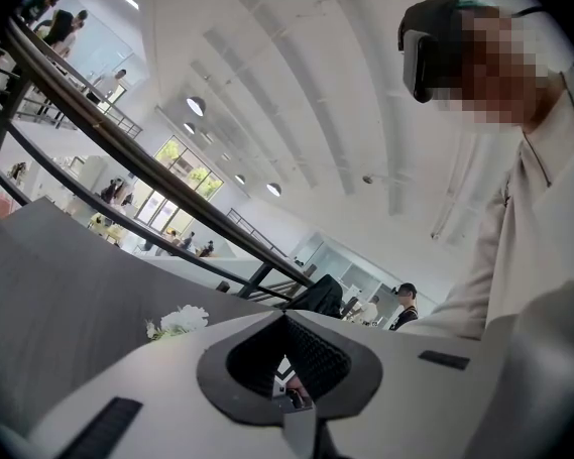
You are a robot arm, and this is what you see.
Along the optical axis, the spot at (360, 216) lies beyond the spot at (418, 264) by 5 ft.
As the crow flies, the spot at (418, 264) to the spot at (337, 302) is 10 ft.
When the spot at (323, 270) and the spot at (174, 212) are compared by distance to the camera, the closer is the spot at (323, 270).
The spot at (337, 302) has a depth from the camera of 4 ft.
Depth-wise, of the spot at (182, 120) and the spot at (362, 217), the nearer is the spot at (362, 217).
